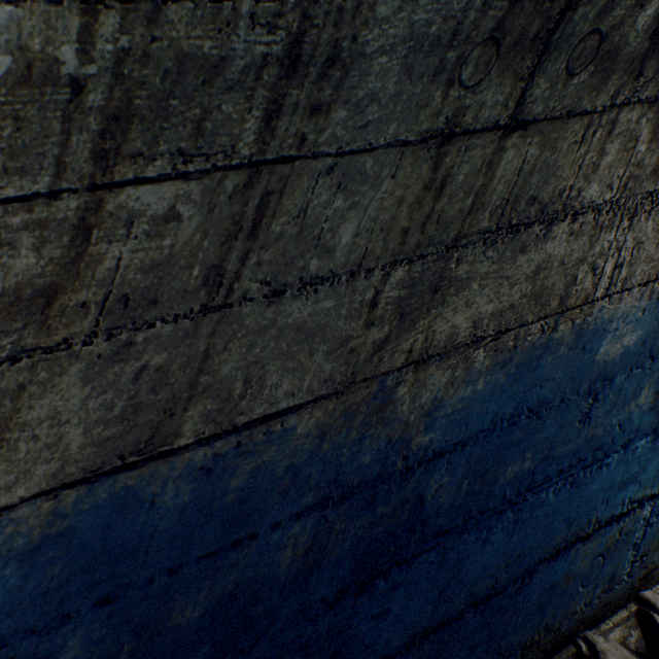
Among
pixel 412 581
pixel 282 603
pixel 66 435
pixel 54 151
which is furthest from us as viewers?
pixel 412 581

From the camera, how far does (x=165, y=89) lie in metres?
0.61

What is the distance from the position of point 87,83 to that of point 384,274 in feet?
2.22

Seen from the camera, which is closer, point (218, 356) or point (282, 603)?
point (218, 356)

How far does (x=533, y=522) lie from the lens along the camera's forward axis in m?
1.05

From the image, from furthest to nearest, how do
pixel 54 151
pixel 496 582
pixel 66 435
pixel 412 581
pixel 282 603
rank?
pixel 496 582 > pixel 412 581 > pixel 282 603 > pixel 66 435 > pixel 54 151

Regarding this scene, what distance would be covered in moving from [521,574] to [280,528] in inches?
32.6

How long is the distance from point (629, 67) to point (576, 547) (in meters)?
1.49

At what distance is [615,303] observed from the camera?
1060 millimetres

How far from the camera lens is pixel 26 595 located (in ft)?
2.19

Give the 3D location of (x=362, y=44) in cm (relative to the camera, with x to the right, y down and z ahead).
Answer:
(7, -60, 69)

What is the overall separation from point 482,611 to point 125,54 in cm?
165

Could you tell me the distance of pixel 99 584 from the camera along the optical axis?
0.70 meters

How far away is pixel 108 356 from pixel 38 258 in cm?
22

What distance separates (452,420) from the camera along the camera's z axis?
3.03 feet

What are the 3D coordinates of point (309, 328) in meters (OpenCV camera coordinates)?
(-0.05, 0.00, 0.78)

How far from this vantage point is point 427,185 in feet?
2.71

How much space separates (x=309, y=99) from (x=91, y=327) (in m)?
0.65

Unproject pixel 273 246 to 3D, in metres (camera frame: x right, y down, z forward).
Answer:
(-0.13, -0.19, 0.74)

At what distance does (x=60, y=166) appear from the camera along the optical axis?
0.59 metres

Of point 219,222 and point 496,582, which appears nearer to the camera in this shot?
point 219,222

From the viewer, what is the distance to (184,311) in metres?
0.70

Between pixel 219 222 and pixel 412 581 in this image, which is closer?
pixel 219 222
